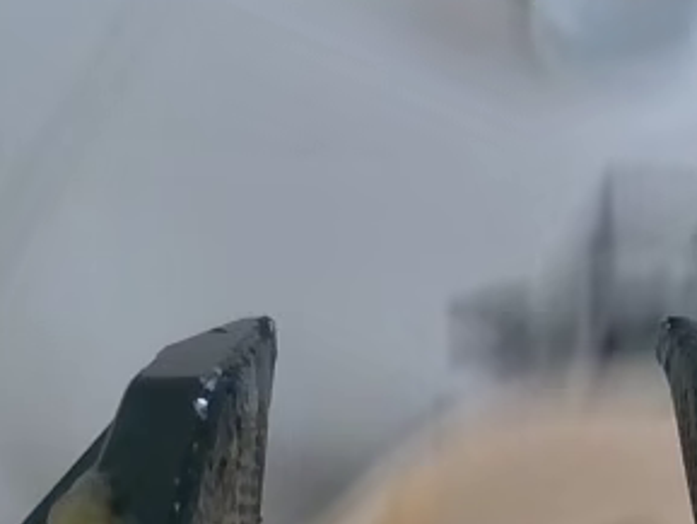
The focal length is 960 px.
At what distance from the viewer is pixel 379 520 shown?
13.4 cm

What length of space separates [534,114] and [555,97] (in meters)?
0.015

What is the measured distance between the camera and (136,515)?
64mm

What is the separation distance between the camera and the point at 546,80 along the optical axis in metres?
0.425

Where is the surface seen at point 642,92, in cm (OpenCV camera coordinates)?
(13.4, -7.7, 43.0)

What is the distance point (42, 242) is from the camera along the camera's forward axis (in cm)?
35.8

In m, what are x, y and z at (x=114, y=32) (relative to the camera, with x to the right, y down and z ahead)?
(-0.099, -0.097, 0.407)

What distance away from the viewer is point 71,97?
15.34 inches

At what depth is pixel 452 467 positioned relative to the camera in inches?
5.50

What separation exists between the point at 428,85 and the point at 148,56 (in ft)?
0.393

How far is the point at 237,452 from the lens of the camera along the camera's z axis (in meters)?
0.081

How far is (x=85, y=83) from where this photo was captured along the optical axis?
39.4cm

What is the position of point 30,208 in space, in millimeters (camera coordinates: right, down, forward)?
(-121, -20, 364)

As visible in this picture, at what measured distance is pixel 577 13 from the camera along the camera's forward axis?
1.463 ft
